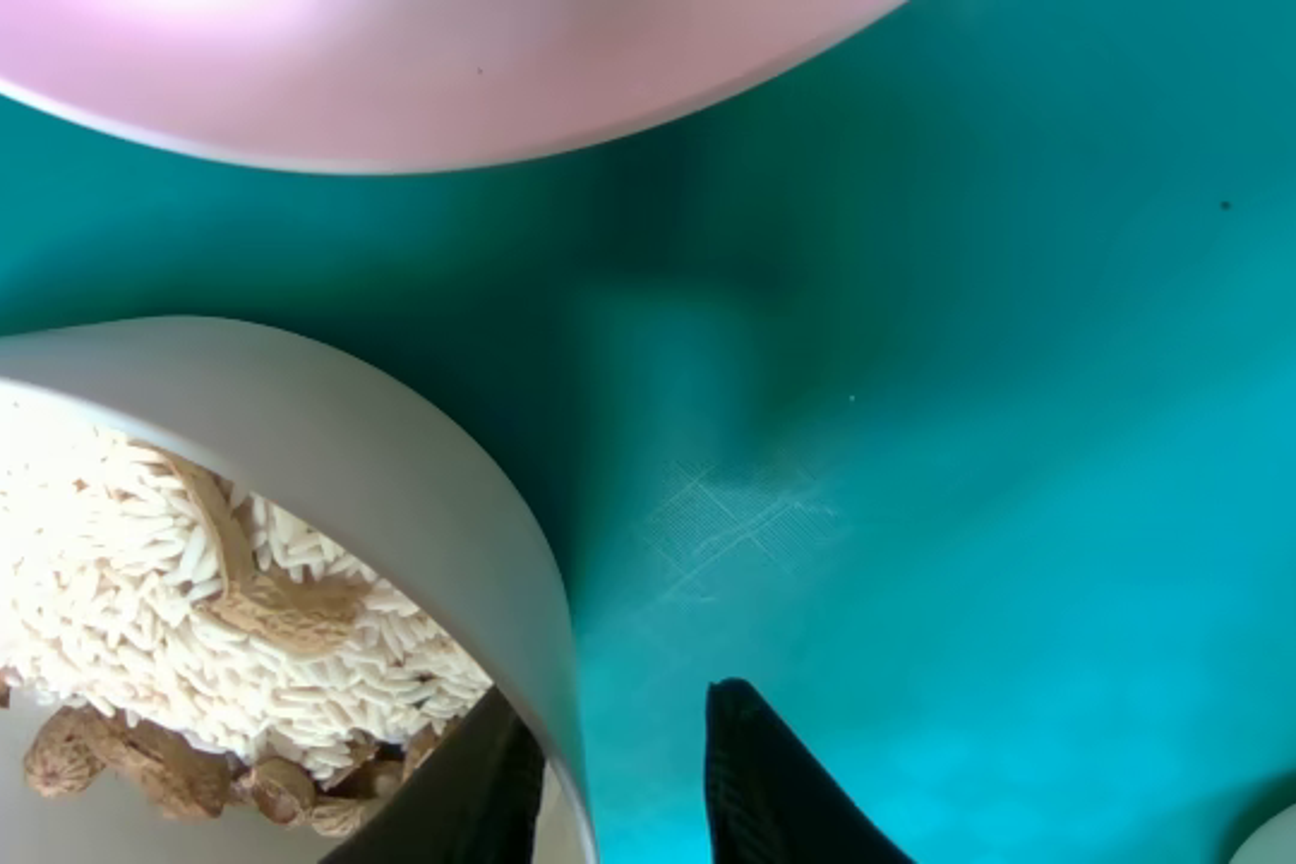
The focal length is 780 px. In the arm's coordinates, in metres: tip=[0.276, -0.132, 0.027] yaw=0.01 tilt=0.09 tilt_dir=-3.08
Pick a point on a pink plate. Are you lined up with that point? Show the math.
Pink plate: at (387, 70)
Spot straight below the gripper: (638, 559)
Offset right in the picture ≈ -0.027 m
Offset up in the picture ≈ 0.070 m
Picture right, in the arm's axes = (cos(yaw), sin(yaw)) = (cos(0.01), sin(0.01)) = (1.000, 0.010)
Picture up, in the arm's axes = (-sin(yaw), cos(yaw)) = (-0.010, 1.000)
Move = offset right × picture right + offset up × picture up = -0.027 × (1.000, 0.010) + 0.070 × (-0.010, 1.000) = (-0.028, 0.070) m
New position = tip + move = (0.276, -0.132) + (-0.028, 0.070) = (0.248, -0.062) m
Length of the move = √((-0.028)² + 0.070²) = 0.075 m
Lined up (within 0.02 m)? 0.075 ≥ 0.02, so no
